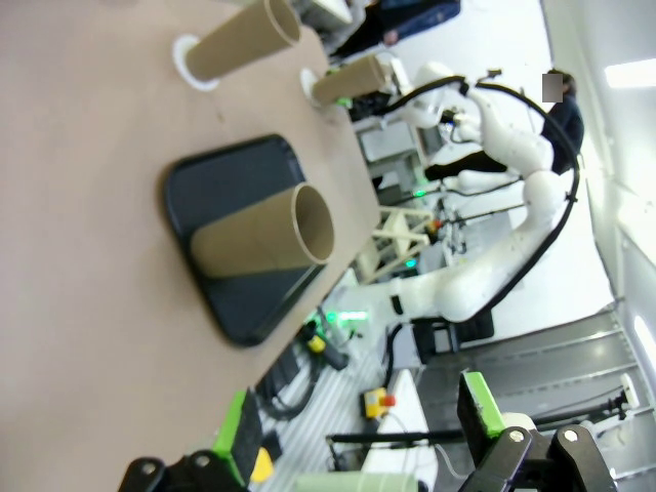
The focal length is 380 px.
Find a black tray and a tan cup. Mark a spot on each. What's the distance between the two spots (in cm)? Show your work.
Black tray: at (210, 185), depth ≈ 47.8 cm
Tan cup: at (281, 233), depth ≈ 35.5 cm
Gap across the image ≈ 13.3 cm
Depth gap = 47.8 − 35.5 = 12.3 cm
Distance = √(gap across the image² + depth gap²) = √(13.3² + 12.3²) = 18.1 cm
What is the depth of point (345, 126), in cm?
99.1
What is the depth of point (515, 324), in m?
3.399
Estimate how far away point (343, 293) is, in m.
1.055
